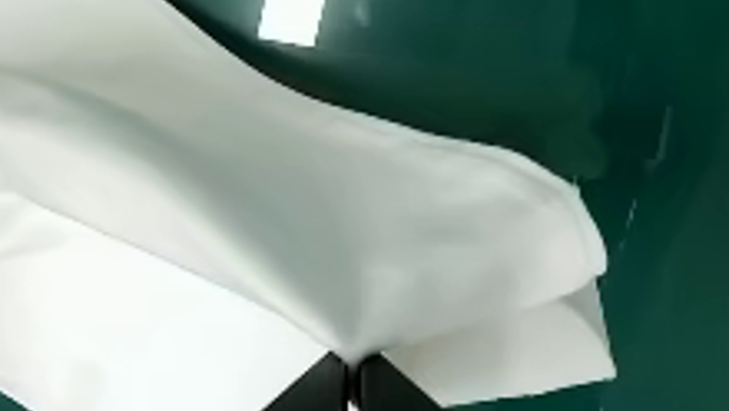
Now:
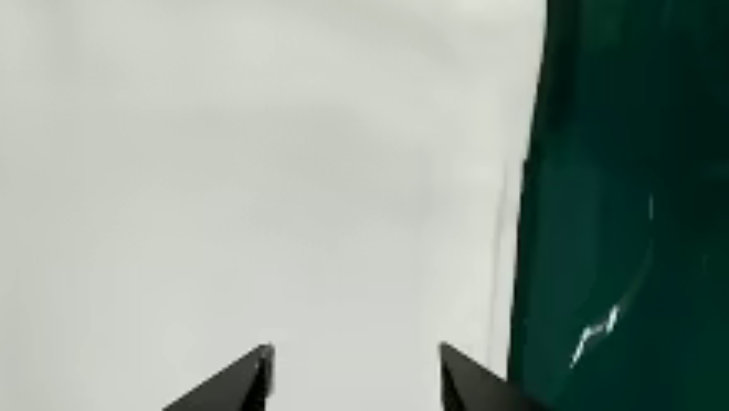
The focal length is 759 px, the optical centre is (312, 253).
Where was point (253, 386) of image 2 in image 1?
on the gripper
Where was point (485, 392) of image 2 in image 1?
on the gripper
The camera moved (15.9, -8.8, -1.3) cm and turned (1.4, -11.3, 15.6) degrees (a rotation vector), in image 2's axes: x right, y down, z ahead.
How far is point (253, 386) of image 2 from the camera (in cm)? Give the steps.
Same point in image 1: it moves with the camera, so can't triangulate
Estimated depth ≈ 14.6 cm
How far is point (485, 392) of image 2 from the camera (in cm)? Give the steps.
Same point in image 1: it moves with the camera, so can't triangulate
Estimated depth ≈ 13.7 cm
